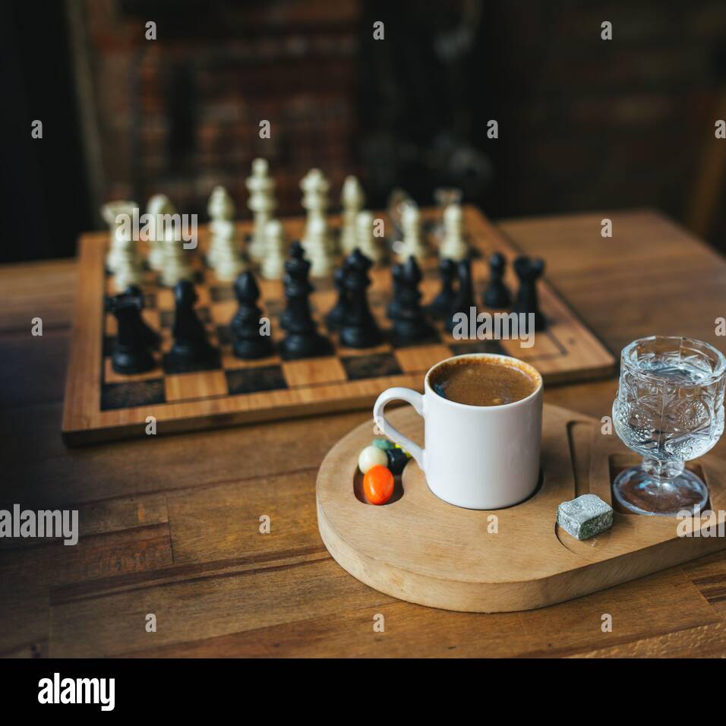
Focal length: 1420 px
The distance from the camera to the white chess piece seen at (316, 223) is 1054 mm.
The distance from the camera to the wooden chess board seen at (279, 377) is 870 mm.
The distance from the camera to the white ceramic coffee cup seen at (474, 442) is 711 mm.
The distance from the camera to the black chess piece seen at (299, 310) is 895 mm.
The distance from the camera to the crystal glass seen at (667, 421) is 736 mm.
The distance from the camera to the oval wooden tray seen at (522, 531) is 718 mm.
